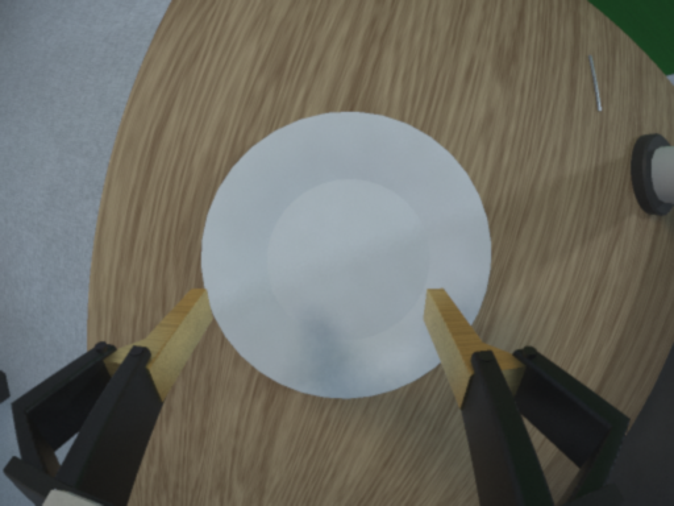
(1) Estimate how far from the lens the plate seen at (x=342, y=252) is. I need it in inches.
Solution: About 8.9 inches
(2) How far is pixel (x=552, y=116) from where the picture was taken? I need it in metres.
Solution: About 0.221 metres
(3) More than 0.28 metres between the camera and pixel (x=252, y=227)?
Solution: No
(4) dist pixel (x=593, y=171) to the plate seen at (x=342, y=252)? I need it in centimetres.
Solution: About 24.6 centimetres
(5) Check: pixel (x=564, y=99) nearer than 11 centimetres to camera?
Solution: No
